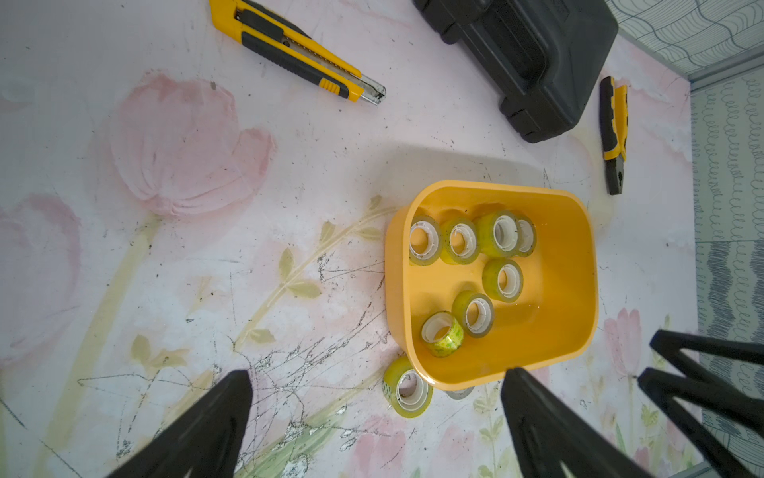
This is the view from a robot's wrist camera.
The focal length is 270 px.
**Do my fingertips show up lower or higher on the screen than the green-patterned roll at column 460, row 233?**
Lower

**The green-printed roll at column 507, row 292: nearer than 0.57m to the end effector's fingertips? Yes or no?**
Yes

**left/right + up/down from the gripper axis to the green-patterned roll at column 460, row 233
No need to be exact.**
Right: 9cm / down: 5cm

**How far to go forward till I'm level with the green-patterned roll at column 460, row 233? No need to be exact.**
20cm

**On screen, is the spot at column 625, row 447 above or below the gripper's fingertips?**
Below

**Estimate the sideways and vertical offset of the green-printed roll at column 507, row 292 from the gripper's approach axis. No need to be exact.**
Right: 15cm / down: 11cm

